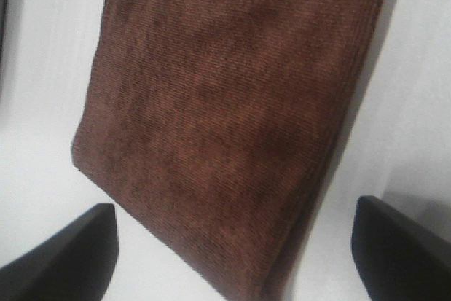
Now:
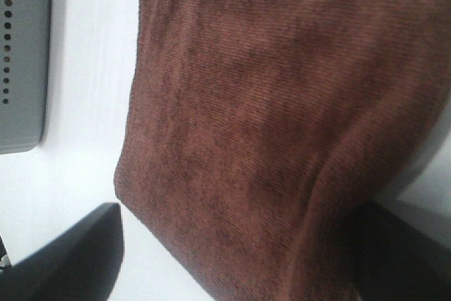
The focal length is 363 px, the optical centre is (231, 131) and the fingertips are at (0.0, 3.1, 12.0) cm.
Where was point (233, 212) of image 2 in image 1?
[186, 165]
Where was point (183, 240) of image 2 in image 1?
[139, 196]
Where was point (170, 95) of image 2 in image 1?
[133, 64]
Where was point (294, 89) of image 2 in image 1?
[246, 55]
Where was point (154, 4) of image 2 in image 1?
out of view
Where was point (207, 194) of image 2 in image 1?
[163, 153]
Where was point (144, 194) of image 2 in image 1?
[102, 159]
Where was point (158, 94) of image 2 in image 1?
[121, 64]
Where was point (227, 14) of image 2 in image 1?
out of view
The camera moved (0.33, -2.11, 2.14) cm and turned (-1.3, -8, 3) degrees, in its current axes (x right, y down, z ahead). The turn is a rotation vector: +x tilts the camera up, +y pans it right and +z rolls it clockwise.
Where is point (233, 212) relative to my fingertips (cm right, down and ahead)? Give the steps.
In image 1: (186, 165)
Lens distortion: small
Without the rotation = (186, 165) rotated by (1.3, 8, -3) degrees = (239, 157)
Parallax in y = 157 - 212 = -55 px
Pixels from centre = 157 - 131 = 26 px
Depth = (focal length × move down - pixels from centre × move ahead) / parallax = (363 × (-2.11) - 26 × 2.14) / (-55) = (-765.93 - 55.64) / (-55) = -821.57 / (-55) = 14.9 cm
Right of the camera = (x - centre x) × depth / focal length = (233 - 231) × 14.9 / 363 = 0.1 cm
Down from the camera = (y - centre y) × depth / focal length = (212 - 131) × 14.9 / 363 = 3.3 cm
Offset = (right, down, depth) - fingertips = (0.1, 3.3, 14.9) - (0.0, 3.1, 12.0) = (0.1, 0.2, 2.9) cm
Is that point where the fingertips would close? no
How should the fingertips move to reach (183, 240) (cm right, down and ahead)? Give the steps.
In image 1: (139, 196)
Lens distortion: small
Without the rotation = (139, 196) rotated by (1.3, 8, -3) degrees = (195, 189)
Parallax in y = 189 - 240 = -51 px
Pixels from centre = 189 - 131 = 58 px
Depth = (focal length × move down - pixels from centre × move ahead) / parallax = (363 × (-2.11) - 58 × 2.14) / (-51) = (-765.93 - 124.12) / (-51) = -890.05 / (-51) = 17.5 cm
Right of the camera = (x - centre x) × depth / focal length = (183 - 231) × 17.5 / 363 = -2.3 cm
Down from the camera = (y - centre y) × depth / focal length = (240 - 131) × 17.5 / 363 = 5.3 cm
Offset = (right, down, depth) - fingertips = (-2.3, 5.3, 17.5) - (0.0, 3.1, 12.0) = (-2.3, 2.2, 5.5) cm
Is that point where the fingertips would close? no
